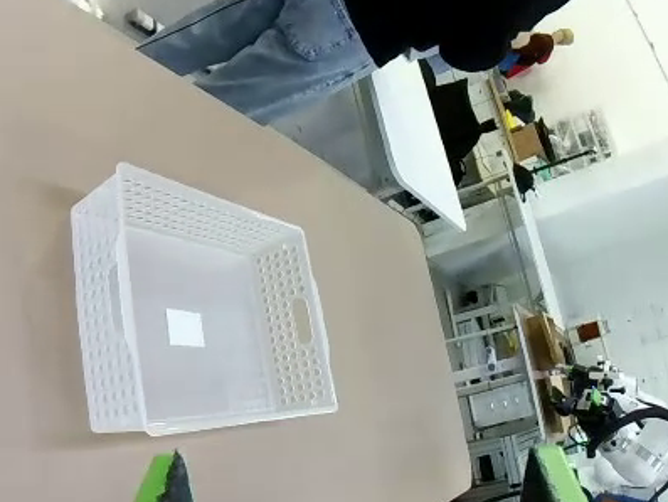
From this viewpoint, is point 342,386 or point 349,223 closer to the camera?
point 342,386

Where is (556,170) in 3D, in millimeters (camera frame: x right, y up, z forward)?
(1734, 636, 4531)

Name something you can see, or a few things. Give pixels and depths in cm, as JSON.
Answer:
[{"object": "basket", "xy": [110, 305], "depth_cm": 43.9}]

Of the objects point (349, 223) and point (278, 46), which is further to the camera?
point (278, 46)

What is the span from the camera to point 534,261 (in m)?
4.070

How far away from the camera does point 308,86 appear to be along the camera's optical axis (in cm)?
136.1

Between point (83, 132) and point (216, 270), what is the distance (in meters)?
0.211

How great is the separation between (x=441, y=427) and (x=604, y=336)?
4.201 metres

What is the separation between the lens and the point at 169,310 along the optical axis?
0.571 m

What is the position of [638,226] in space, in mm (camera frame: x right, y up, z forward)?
(2522, 221, 4623)

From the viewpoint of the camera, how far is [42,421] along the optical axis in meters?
0.406

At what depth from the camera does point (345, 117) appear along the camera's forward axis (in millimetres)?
3566

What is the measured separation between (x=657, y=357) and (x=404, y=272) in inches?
168.44

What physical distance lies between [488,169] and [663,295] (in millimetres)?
1878

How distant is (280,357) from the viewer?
692 millimetres

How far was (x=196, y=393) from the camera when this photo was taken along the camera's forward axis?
1.859ft

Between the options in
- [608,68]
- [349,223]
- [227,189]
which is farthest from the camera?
[608,68]

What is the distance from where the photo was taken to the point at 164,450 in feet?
1.647
